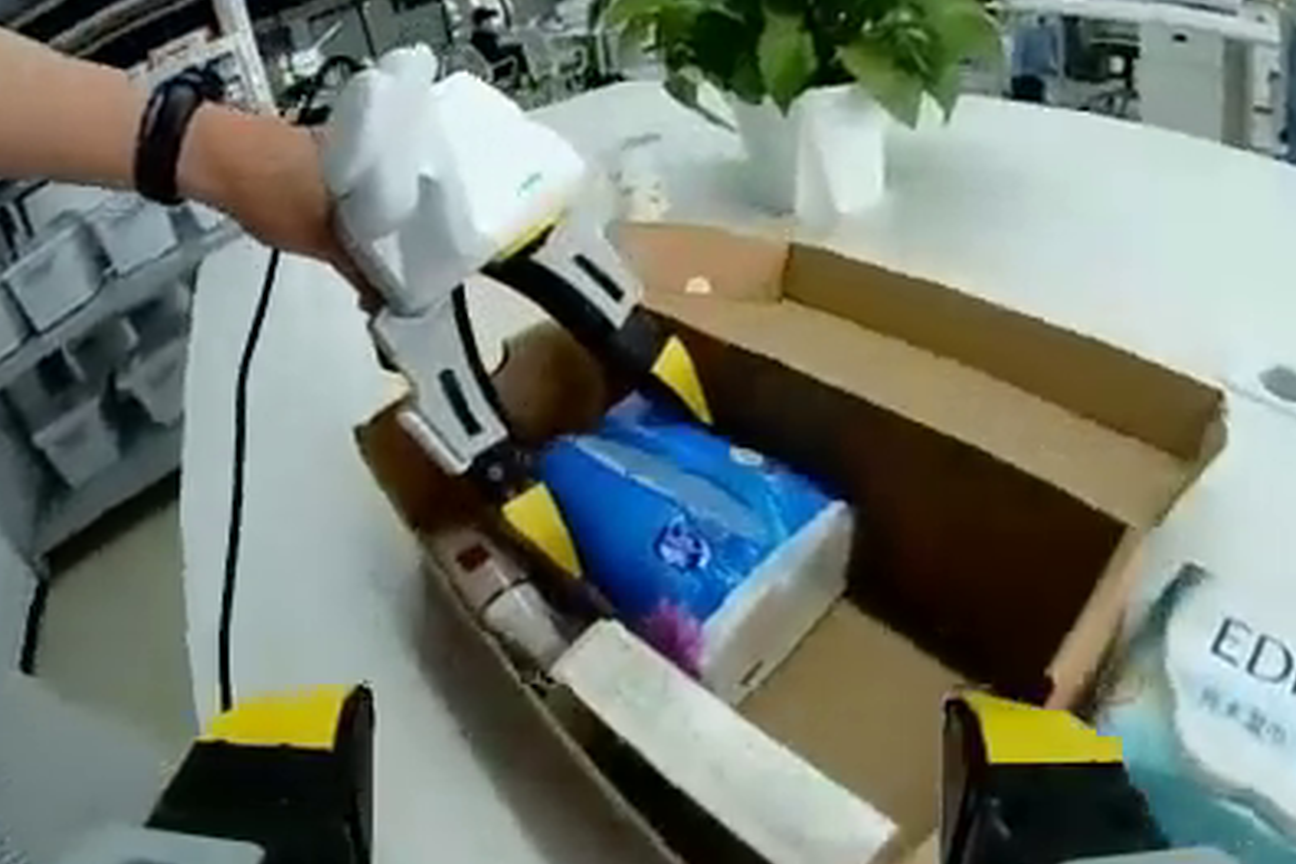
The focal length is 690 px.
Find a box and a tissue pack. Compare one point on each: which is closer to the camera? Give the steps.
Box: pixel (986, 466), depth ≈ 20.7 cm
Tissue pack: pixel (708, 544), depth ≈ 24.0 cm
Depths: 20.7 < 24.0
Closer to the camera: box
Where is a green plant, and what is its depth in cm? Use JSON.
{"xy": [780, 4], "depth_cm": 50.8}
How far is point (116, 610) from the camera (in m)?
1.431
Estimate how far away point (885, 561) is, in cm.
26.3
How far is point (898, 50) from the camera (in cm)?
51.8
